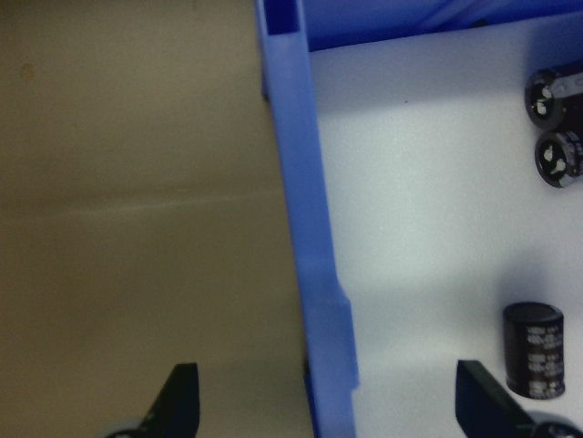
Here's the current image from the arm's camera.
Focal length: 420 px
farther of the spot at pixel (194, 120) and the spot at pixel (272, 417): the spot at pixel (272, 417)
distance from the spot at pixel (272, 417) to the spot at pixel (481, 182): 8 in
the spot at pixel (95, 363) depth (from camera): 10 in
